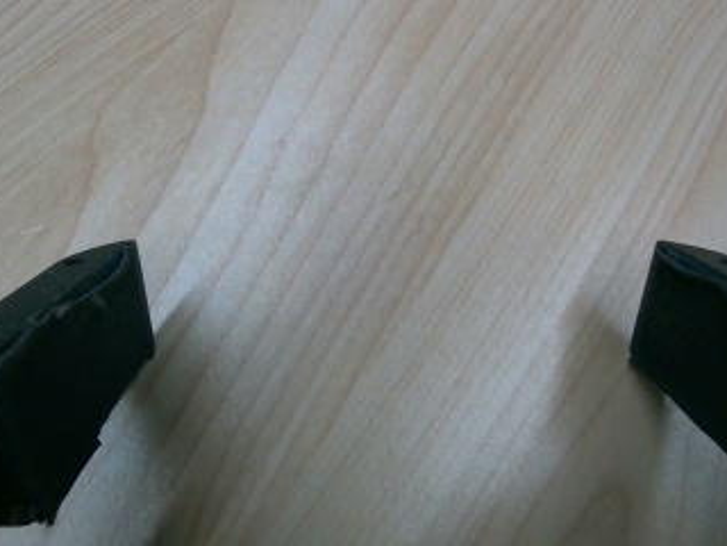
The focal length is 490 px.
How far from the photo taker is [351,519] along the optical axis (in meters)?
0.084

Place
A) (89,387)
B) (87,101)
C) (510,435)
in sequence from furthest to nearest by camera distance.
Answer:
(87,101)
(510,435)
(89,387)

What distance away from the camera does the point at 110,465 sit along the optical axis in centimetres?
8.6

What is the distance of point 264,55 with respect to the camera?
12.3cm

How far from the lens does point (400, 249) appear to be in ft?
0.338

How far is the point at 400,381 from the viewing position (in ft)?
0.304

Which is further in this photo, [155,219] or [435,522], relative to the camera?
[155,219]

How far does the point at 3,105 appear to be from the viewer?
4.55 inches

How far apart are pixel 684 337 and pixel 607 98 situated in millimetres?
69

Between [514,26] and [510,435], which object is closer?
[510,435]

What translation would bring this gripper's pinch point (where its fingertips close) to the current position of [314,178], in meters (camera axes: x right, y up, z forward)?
(-0.014, 0.016, 0.001)

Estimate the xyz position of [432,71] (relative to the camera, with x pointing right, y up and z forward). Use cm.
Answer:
(1.7, 5.0, 12.1)

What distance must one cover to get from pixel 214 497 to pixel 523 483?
0.177 ft

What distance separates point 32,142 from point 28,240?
2.6cm

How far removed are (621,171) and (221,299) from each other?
0.092 metres

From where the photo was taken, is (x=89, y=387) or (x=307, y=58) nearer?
(x=89, y=387)

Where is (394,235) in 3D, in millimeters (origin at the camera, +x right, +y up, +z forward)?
(6, 8, 104)

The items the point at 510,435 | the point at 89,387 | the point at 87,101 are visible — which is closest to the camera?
the point at 89,387

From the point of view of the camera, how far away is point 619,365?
0.095 metres

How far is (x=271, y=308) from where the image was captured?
0.320 ft

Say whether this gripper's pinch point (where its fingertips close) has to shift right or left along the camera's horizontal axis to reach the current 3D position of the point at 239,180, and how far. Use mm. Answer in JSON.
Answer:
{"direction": "left", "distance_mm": 31}

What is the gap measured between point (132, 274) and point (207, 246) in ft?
0.084

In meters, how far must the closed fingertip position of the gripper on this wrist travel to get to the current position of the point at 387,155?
0.022

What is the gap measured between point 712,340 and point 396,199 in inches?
2.44

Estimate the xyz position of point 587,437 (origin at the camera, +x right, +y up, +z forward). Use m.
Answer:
(0.040, -0.030, 0.089)

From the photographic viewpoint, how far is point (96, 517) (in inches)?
3.26

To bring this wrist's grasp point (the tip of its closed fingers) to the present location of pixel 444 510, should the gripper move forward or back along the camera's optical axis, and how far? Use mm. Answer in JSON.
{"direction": "back", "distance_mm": 23}
